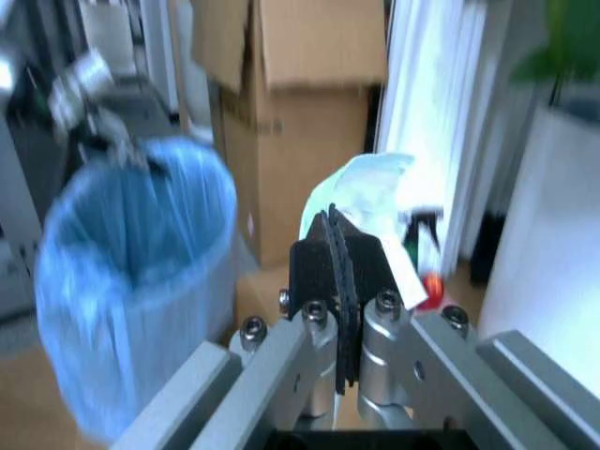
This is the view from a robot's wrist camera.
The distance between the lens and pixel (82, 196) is 0.42 m.
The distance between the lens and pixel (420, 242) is 0.69 m.
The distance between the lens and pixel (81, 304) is 0.32 m.
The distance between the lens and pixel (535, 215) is 0.51 m.
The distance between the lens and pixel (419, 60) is 0.66 m.
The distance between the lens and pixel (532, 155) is 0.52 m.
